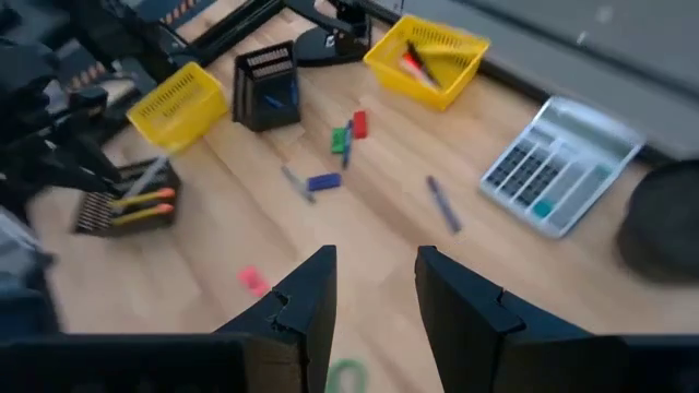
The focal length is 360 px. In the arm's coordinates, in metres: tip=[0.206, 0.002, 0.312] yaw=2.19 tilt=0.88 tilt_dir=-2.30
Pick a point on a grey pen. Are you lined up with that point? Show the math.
Grey pen: at (438, 194)
Going straight down, the gripper lands at: (434, 351)
Offset right in the picture ≈ 0.026 m
Offset up in the picture ≈ 0.194 m
Picture right, in the arm's axes = (cos(yaw), sin(yaw)) = (cos(2.19), sin(2.19)) = (-0.580, 0.814)
Picture up, in the arm's axes = (-sin(yaw), cos(yaw)) = (-0.814, -0.580)
Move = offset right * picture right + offset up * picture up = 0.026 * (-0.580, 0.814) + 0.194 * (-0.814, -0.580) = (-0.173, -0.091) m
Target = tip + move = (0.206, 0.002) + (-0.173, -0.091) = (0.033, -0.089) m
Distance to move = sqrt((-0.173)^2 + (-0.091)^2) = 0.195 m
Lined up (within 0.02 m)? 0.195 >= 0.02, so no
